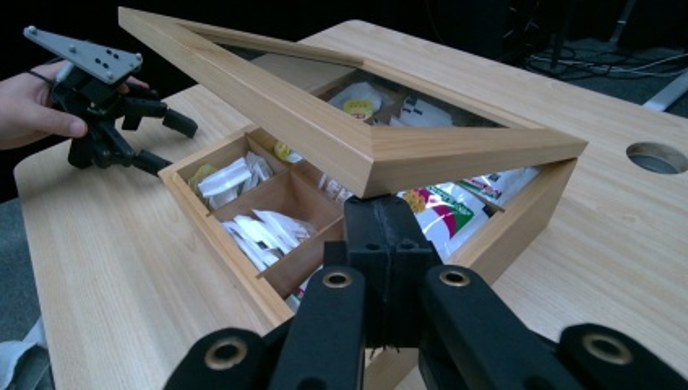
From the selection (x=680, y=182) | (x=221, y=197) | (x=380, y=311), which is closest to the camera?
(x=380, y=311)

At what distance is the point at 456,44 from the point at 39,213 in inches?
71.29

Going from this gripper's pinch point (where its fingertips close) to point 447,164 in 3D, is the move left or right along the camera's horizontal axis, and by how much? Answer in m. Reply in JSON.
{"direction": "right", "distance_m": 0.028}

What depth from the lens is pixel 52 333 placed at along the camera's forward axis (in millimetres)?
278

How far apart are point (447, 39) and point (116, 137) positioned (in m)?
1.744

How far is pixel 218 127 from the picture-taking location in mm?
465

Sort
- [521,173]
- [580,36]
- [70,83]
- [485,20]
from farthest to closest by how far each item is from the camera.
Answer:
[580,36] → [485,20] → [70,83] → [521,173]

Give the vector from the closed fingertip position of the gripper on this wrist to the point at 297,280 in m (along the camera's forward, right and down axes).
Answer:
(0.119, -0.039, 0.049)

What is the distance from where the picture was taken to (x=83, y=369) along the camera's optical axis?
255 millimetres

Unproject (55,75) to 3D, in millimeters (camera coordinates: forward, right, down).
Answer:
(353, -290, -120)

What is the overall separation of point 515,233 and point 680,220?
17.5cm

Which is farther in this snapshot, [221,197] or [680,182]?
[680,182]

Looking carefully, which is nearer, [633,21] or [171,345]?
[171,345]

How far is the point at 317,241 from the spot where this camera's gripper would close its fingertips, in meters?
0.118

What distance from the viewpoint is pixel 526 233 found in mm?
258

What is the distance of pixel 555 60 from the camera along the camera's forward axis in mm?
1671

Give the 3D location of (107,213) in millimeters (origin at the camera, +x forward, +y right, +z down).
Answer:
(370, -249, 20)

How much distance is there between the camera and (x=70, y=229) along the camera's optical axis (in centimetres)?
36.0

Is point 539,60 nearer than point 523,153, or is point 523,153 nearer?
point 523,153

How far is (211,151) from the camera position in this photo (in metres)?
0.300

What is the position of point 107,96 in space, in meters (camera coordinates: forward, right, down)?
(0.352, -0.237, -0.099)

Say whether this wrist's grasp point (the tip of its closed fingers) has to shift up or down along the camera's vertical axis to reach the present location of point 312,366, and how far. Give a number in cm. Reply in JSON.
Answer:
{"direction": "down", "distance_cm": 1.7}

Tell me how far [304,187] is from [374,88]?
14.0 centimetres

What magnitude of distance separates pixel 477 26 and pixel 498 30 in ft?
0.318

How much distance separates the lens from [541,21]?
6.138ft

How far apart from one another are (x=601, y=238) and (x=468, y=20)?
165.4 cm

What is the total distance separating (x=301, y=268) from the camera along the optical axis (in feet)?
0.746
